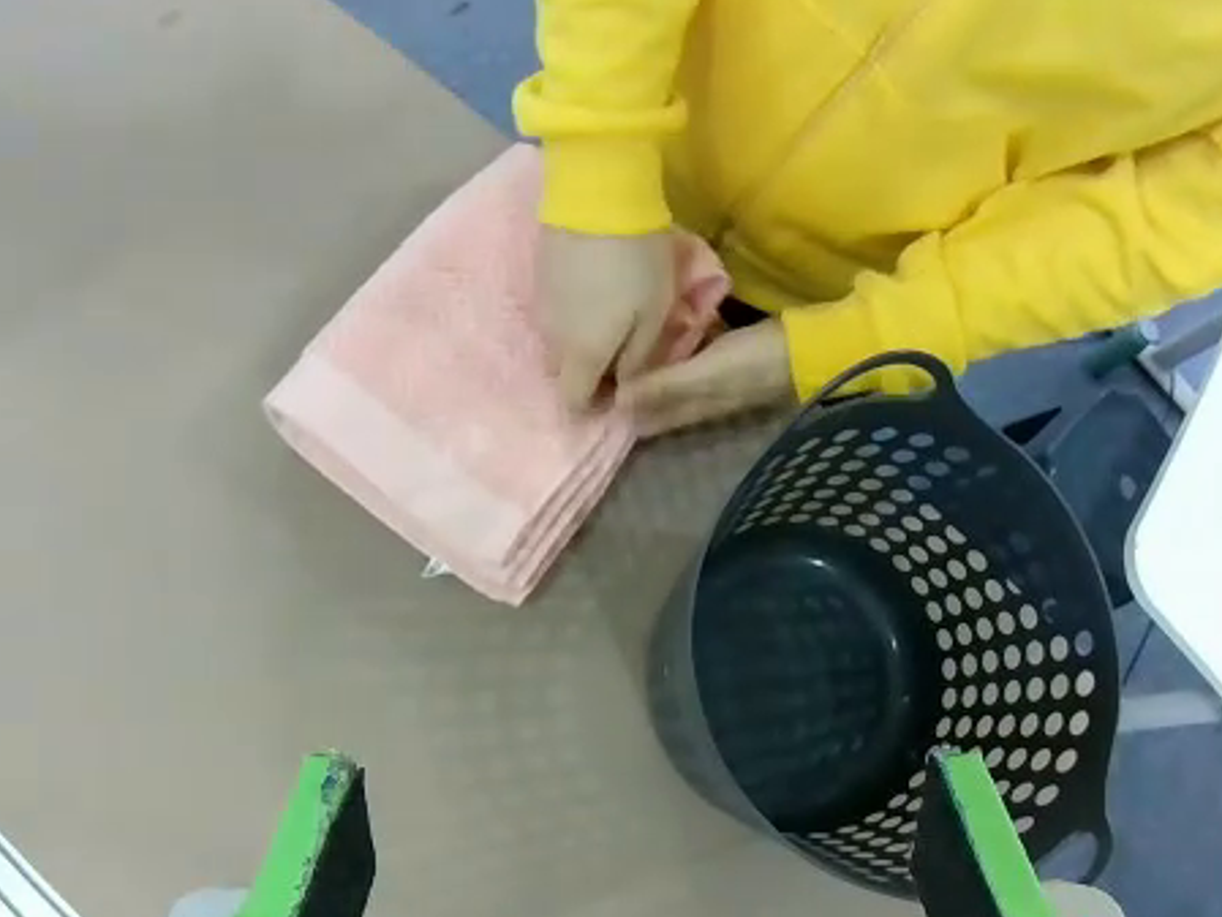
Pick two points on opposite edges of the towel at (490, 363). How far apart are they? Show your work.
True size ≈ 19.5 cm
Edge pixels: (376, 272), (620, 467)
Size in the image = √((620 - 376)² + (467 - 272)²) = 312 px
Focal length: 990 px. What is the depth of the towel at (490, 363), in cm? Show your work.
Depth = focal length × true size / size in the image = 990 × 19.5 / 312 = 61.9 cm
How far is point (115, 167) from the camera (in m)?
0.640
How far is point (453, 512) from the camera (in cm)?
56.7
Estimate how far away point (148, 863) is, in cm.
54.3
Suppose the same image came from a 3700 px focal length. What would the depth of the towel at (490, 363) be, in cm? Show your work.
Depth = focal length × true size / size in the image = 3700 × 19.5 / 312 = 231.2 cm
